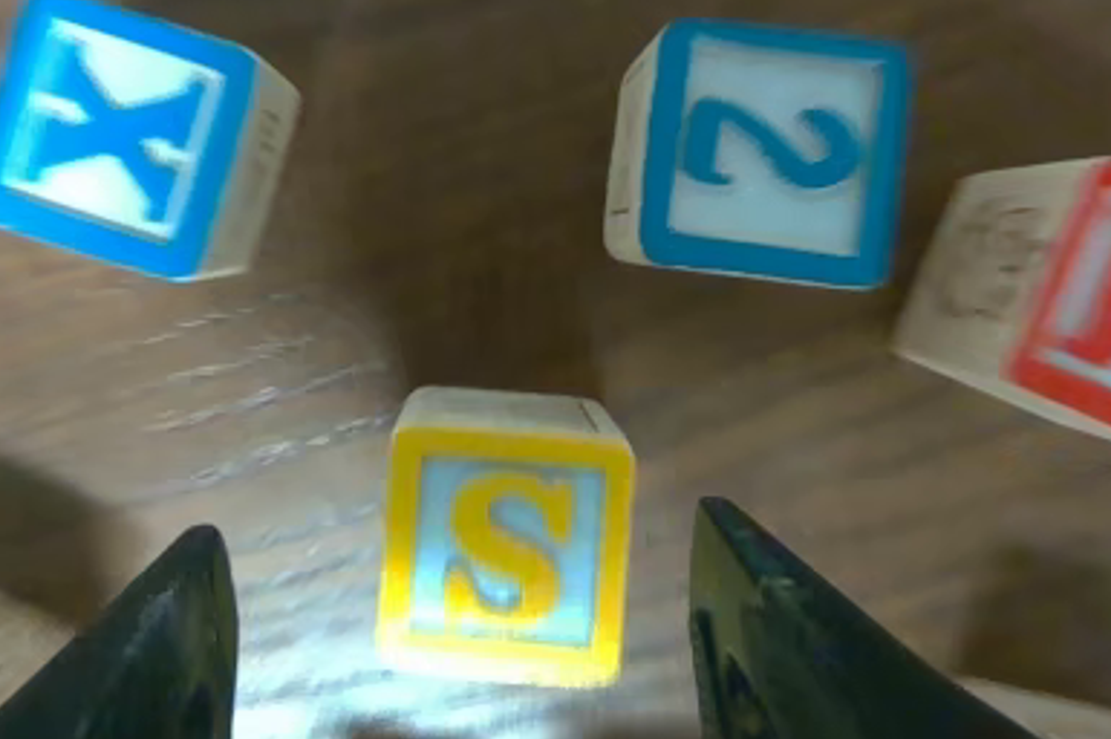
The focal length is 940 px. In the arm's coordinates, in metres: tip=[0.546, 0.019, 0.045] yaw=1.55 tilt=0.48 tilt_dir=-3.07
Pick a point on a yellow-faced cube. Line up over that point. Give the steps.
Yellow-faced cube: pixel (512, 474)
Where the gripper would land: (440, 556)
Gap right in the picture ≈ 0.008 m
Gap up in the picture ≈ 0.010 m
Picture right, in the arm's axes = (cos(yaw), sin(yaw)) = (cos(1.55), sin(1.55)) = (0.021, 1.000)
Picture up, in the arm's axes = (-sin(yaw), cos(yaw)) = (-1.000, 0.021)
Move = gap right × picture right + gap up × picture up = 0.008 × (0.021, 1.000) + 0.010 × (-1.000, 0.021) = (-0.010, 0.008) m
New position = tip + move = (0.546, 0.019) + (-0.010, 0.008) = (0.536, 0.027) m
Length of the move = √((-0.010)² + 0.008²) = 0.013 m
Lined up to begin with (within 0.02 m)? 0.013 < 0.02, so yes
